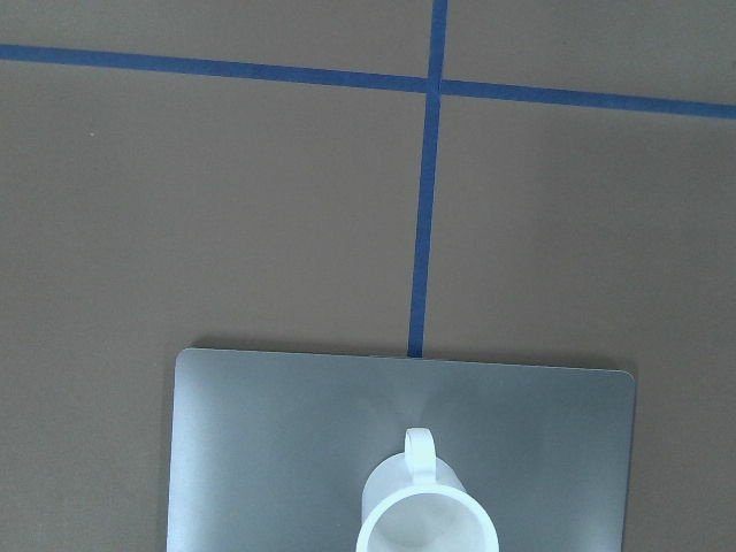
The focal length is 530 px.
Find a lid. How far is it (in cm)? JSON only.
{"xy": [265, 450], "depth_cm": 35.1}
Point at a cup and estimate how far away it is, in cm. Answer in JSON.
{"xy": [429, 524], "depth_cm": 33.8}
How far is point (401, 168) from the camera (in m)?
0.359
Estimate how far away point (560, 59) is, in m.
0.360
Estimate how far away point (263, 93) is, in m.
0.354
